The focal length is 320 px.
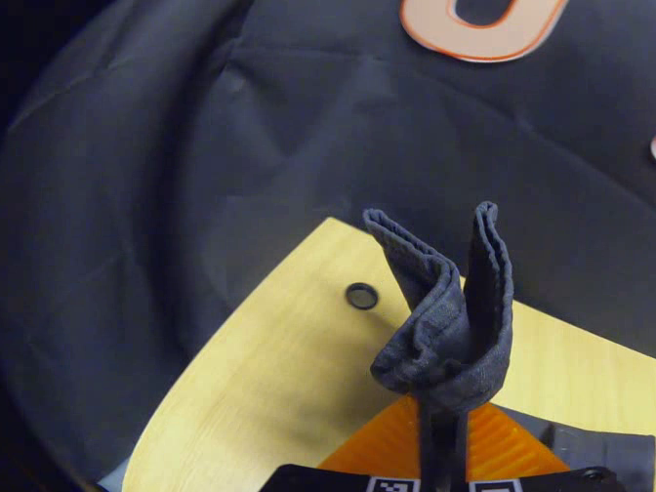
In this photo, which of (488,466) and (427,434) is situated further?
(427,434)

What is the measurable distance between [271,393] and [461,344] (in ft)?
0.301

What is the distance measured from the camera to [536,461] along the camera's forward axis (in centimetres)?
5.7

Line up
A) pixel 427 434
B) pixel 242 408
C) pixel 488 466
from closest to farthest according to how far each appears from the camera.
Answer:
1. pixel 488 466
2. pixel 427 434
3. pixel 242 408

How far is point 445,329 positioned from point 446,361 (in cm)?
1.4

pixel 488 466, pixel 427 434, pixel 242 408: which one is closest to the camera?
pixel 488 466

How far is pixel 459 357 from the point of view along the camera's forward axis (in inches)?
4.12

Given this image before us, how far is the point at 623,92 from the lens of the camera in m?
0.075

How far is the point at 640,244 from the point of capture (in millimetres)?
106

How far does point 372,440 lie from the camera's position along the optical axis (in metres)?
0.089

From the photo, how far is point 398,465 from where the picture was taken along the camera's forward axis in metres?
0.072

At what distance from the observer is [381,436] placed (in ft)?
0.295

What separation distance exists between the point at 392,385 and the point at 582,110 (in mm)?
168

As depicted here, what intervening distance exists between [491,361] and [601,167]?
11.9 centimetres

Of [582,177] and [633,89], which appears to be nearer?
[633,89]

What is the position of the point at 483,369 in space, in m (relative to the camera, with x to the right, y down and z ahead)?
(0.052, 0.051, 0.093)

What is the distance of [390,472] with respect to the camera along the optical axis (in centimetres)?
6.8

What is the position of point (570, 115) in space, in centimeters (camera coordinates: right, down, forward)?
(10.6, -7.5, 10.2)

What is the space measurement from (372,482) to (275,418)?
7.3cm

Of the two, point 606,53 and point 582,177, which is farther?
point 582,177

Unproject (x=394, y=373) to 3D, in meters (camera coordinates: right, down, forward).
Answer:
(0.024, 0.058, 0.115)

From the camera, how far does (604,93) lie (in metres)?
0.082

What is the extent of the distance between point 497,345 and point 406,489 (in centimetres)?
6.6
